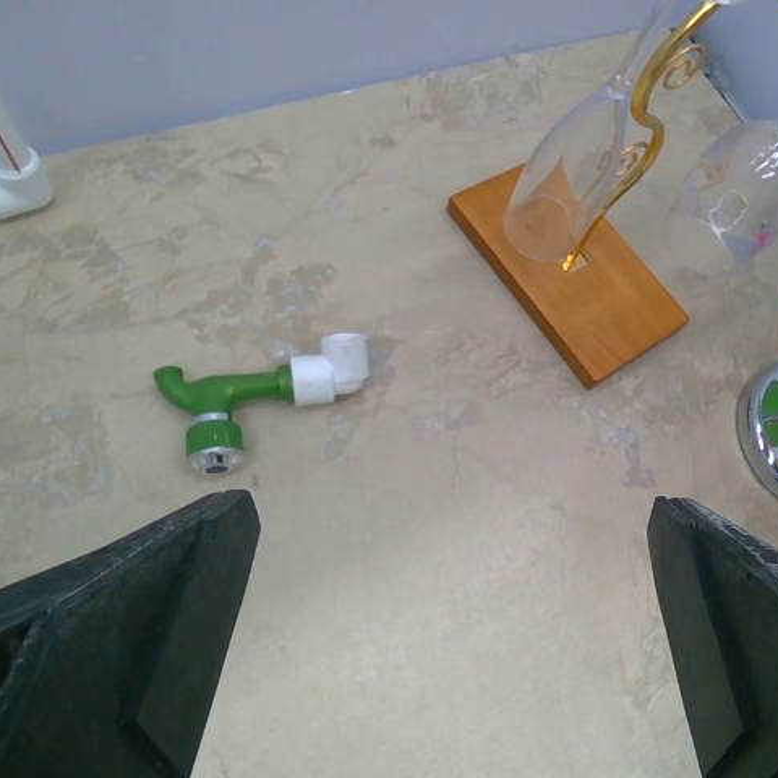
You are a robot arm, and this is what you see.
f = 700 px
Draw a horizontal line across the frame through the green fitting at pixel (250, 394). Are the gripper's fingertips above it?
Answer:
No.
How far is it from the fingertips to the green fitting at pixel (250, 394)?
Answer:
0.396 meters.
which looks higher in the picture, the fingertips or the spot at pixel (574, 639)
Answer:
The fingertips.
